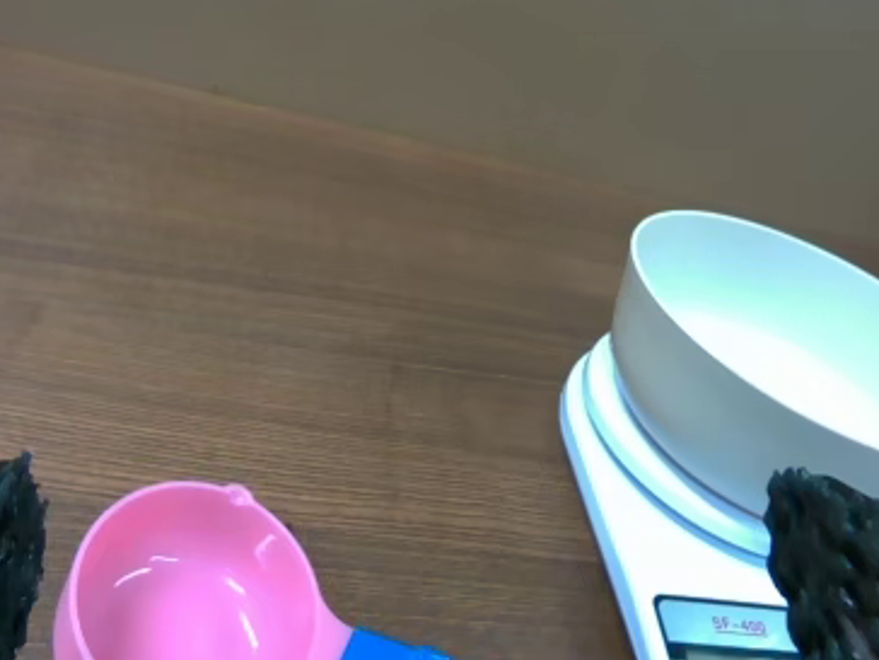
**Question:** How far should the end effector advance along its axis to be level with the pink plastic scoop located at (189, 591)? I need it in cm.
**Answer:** About 9.6 centimeters

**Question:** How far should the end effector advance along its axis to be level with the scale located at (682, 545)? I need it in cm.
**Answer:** About 15.0 centimeters

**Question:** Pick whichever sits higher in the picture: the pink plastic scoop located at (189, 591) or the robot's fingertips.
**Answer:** The robot's fingertips

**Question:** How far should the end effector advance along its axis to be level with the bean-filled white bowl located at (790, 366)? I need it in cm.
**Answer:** About 25.7 centimeters

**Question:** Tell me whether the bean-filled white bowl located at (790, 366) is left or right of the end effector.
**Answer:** Right

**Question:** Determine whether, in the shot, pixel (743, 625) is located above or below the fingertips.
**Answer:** Below

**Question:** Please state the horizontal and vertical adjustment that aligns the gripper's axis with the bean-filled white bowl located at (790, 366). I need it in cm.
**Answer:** 18.7 centimeters right, 16.5 centimeters down

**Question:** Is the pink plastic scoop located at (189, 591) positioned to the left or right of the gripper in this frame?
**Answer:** Left

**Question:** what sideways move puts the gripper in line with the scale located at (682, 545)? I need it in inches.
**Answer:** 4.0 inches right

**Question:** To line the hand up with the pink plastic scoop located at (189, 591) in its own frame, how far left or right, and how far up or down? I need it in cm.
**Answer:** 7.2 centimeters left, 13.2 centimeters down

